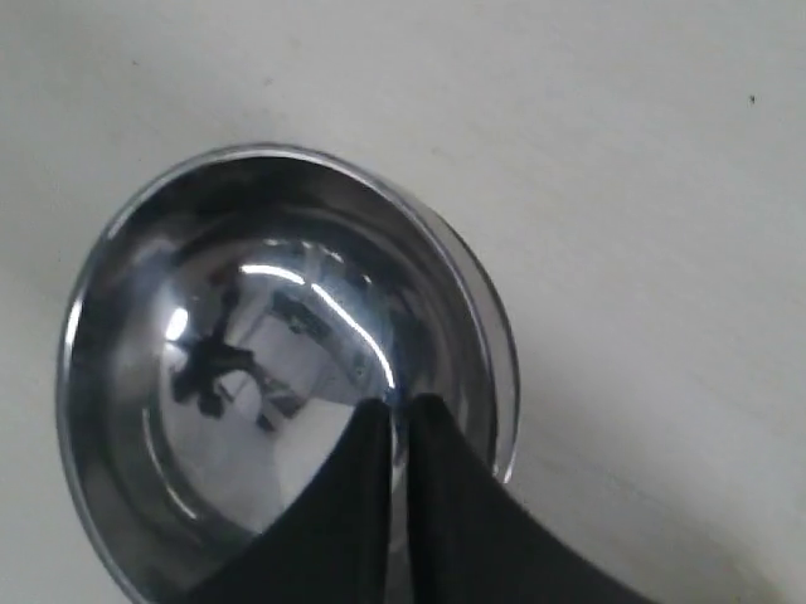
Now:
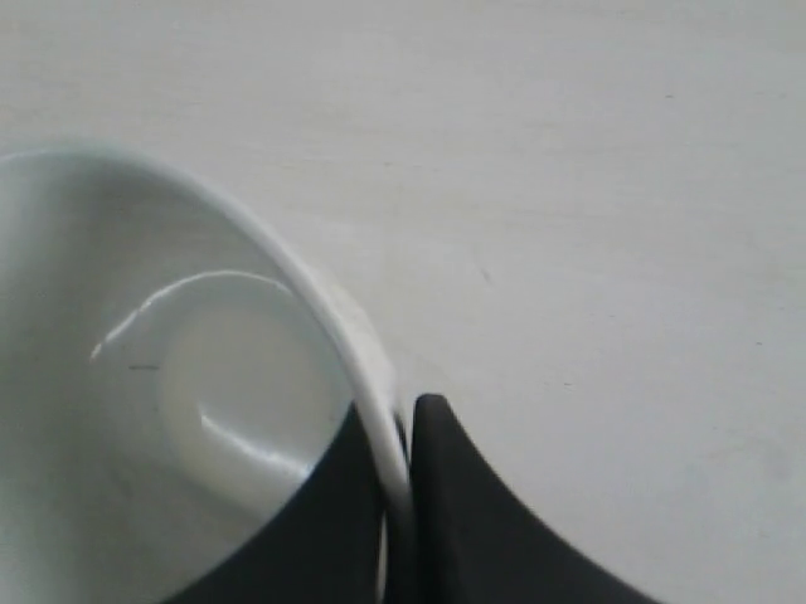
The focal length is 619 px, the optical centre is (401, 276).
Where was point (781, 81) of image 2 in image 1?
out of view
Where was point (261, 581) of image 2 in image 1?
on the gripper
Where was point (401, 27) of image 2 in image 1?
out of view
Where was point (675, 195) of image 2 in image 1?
out of view
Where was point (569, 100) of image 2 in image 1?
out of view
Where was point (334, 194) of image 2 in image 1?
[752, 388]
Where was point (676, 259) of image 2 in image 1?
out of view
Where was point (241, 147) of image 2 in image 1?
[653, 284]
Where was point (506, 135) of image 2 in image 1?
out of view
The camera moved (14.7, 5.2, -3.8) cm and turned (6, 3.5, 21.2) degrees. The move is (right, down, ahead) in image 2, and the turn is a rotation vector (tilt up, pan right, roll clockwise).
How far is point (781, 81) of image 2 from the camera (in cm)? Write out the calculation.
In image 1: out of view, so can't triangulate
Depth by eye ≈ 23.1 cm
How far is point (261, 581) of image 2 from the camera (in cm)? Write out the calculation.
In image 1: it moves with the camera, so can't triangulate
Depth by eye ≈ 6.2 cm
